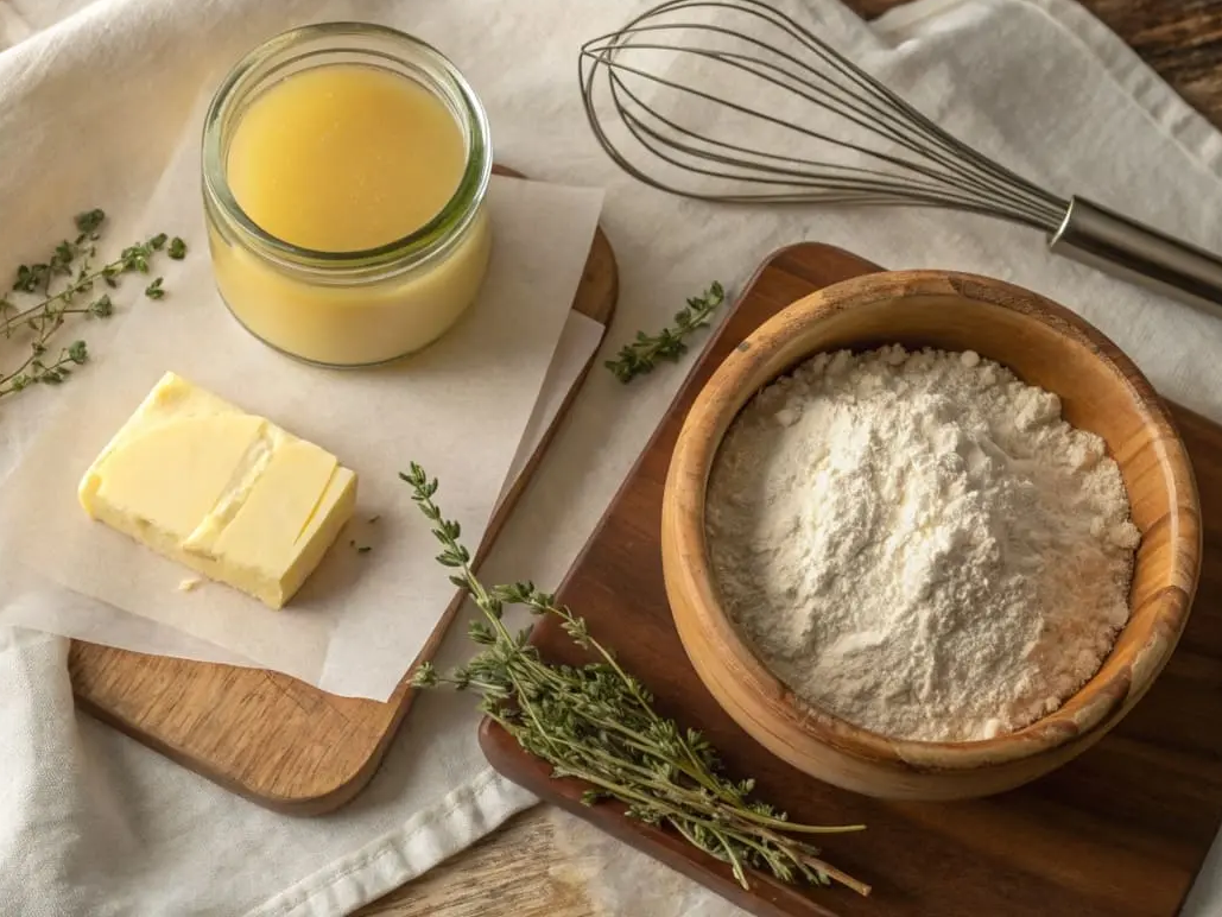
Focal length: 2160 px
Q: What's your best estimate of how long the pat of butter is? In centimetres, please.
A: 7.4
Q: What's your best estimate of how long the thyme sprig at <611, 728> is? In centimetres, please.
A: 18.1
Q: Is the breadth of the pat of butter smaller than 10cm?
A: Yep.
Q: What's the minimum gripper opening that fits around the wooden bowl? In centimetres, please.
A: 14.8
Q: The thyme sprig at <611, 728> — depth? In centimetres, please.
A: 62.8
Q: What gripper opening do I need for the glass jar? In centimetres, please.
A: 8.3
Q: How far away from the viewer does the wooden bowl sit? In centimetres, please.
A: 62.4
